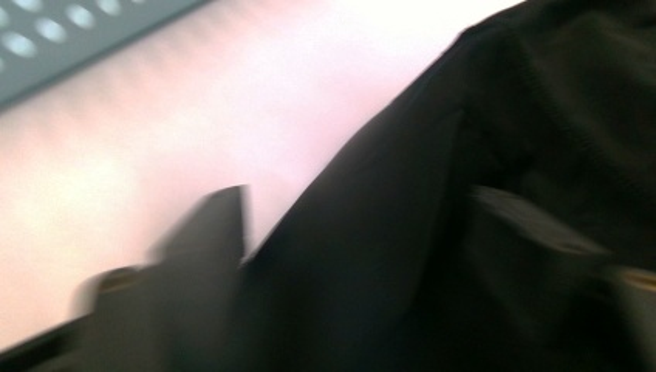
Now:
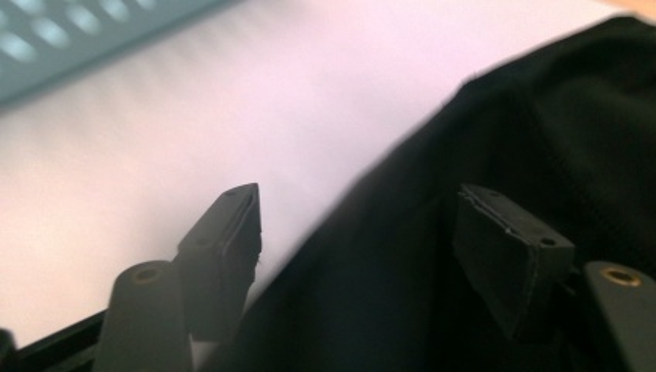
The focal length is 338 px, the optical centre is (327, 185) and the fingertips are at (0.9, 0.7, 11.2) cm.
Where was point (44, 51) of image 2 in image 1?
[44, 46]
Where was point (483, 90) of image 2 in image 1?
[478, 37]
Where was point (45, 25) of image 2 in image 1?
[44, 23]
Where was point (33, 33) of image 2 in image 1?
[33, 30]
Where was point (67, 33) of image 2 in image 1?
[64, 29]
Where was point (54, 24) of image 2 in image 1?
[53, 21]
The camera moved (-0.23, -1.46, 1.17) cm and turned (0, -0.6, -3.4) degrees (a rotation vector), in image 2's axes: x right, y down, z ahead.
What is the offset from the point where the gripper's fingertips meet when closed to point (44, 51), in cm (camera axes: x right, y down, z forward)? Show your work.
Match in image 1: (44, 46)
Lens distortion: small
Corrected for the turn = (44, 46) rotated by (0, 0.6, 3.4) degrees = (59, 31)
Shift in y = 31 − 51 = -20 px
Pixels from centre = 31 − 185 = -154 px
Depth = (focal length × move down − pixels from centre × move ahead) / shift = (338 × (-1.46) − (-154) × 1.17) / (-20) = (-493.48 − (-180.18)) / (-20) = -313.3 / (-20) = 15.7 cm
Right of the camera ≈ -13.3 cm
Down from the camera ≈ -6.3 cm
Offset = (right, down, depth) − fingertips = (-13.3, -6.3, 15.7) − (0.9, 0.7, 11.2) = (-14.2, -7.0, 4.5) cm
Between the fingers? no
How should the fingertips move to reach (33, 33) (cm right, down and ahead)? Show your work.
Match in image 1: (33, 30)
Lens distortion: small
Corrected for the turn = (33, 30) rotated by (0, 0.6, 3.4) degrees = (49, 14)
Shift in y = 14 − 33 = -19 px
Pixels from centre = 14 − 185 = -171 px
Depth = (focal length × move down − pixels from centre × move ahead) / shift = (338 × (-1.46) − (-171) × 1.17) / (-19) = (-493.48 − (-200.07)) / (-19) = -293.41 / (-19) = 15.4 cm
Right of the camera = (x − centre x) × depth / focal length = (33 − 327) × 15.4 / 338 = -13.4 cm
Down from the camera = (y − centre y) × depth / focal length = (33 − 185) × 15.4 / 338 = -6.9 cm
Offset = (right, down, depth) − fingertips = (-13.4, -6.9, 15.4) − (0.9, 0.7, 11.2) = (-14.3, -7.6, 4.2) cm
Between the fingers? no
